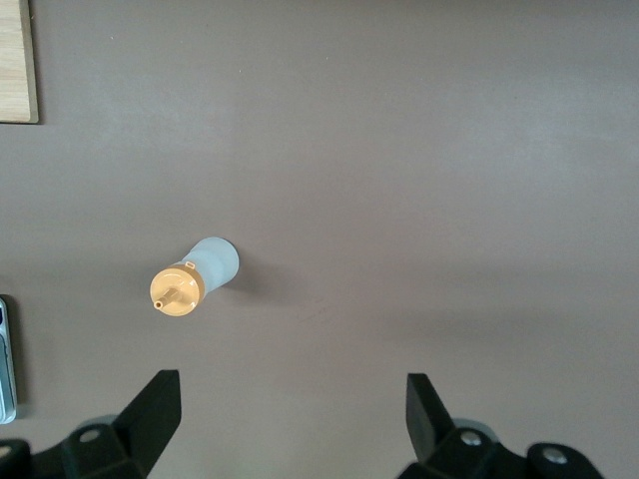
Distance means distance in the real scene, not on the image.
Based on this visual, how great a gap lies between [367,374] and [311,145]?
35.3 centimetres

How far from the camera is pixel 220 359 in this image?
0.59 meters

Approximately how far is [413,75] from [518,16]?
156 millimetres

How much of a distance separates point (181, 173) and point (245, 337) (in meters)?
0.26

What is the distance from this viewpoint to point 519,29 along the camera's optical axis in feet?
1.67

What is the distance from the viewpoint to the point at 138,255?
56.3cm

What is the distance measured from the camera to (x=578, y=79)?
0.52 m

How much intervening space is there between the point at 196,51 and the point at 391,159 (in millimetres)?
302

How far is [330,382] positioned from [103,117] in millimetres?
506

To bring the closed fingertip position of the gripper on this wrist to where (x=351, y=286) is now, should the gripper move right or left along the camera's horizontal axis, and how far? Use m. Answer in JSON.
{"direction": "right", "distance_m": 0.055}

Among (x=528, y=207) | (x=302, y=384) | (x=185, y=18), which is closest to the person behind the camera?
(x=185, y=18)

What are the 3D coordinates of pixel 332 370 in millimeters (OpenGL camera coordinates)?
(17, -198, -590)

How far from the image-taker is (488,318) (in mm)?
575

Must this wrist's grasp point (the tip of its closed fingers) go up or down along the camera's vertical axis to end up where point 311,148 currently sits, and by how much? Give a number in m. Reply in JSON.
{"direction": "up", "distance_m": 0.189}

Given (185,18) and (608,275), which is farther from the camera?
(608,275)

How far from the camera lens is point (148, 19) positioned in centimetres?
51.0

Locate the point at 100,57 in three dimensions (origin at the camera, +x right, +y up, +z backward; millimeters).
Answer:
(-300, 249, -518)

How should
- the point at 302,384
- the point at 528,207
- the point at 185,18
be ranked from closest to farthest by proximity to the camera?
the point at 185,18, the point at 528,207, the point at 302,384

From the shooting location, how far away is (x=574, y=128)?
20.85 inches

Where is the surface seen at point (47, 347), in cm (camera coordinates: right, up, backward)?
(-42.1, -16.4, -58.7)

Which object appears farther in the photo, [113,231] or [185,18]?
[113,231]

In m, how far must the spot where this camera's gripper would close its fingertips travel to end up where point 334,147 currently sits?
0.42

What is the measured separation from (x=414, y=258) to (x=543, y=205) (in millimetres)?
198

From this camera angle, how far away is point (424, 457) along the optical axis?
0.12m

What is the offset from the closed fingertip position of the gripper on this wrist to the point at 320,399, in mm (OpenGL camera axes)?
(9, -187, -435)

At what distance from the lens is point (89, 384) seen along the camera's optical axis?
0.60 metres

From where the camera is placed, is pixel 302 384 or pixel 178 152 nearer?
pixel 178 152
